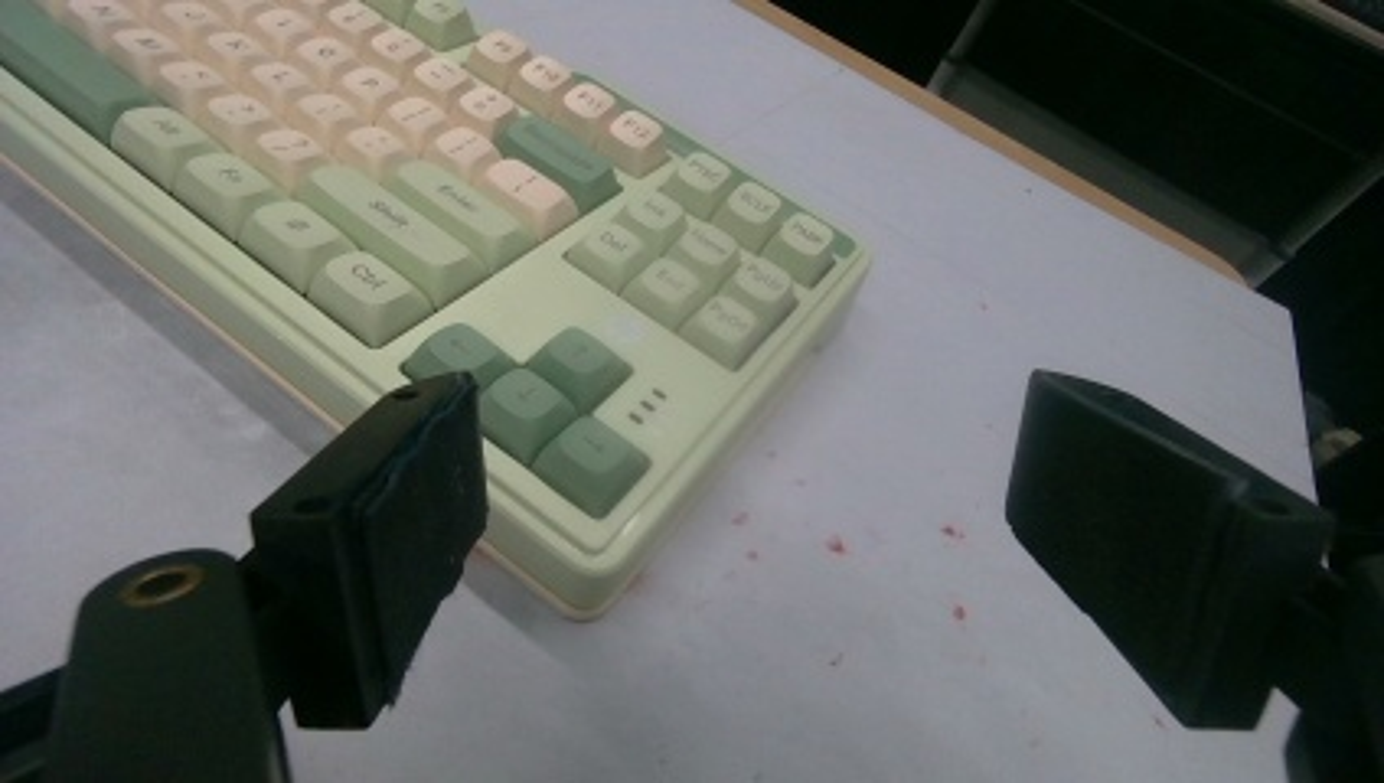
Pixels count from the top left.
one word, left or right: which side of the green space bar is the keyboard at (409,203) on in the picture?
Right
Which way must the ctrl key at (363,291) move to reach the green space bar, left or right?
Left
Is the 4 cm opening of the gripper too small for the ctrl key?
No
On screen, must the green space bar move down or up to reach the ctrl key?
Down
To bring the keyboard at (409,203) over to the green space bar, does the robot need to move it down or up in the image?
Up
